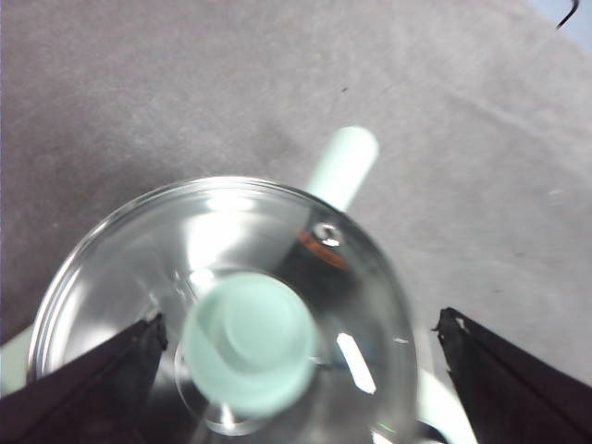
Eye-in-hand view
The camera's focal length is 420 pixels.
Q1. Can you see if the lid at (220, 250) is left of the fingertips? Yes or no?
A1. Yes

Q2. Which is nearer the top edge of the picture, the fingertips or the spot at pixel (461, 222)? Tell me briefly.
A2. The spot at pixel (461, 222) is closer to the top edge than the fingertips.

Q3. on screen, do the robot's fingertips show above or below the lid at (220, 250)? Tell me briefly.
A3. The robot's fingertips appear below the lid at (220, 250) in the photo.

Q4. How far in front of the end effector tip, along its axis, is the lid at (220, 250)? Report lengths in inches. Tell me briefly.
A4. The along-axis distance from the fingertips to the lid at (220, 250) works out to 3.2 in.

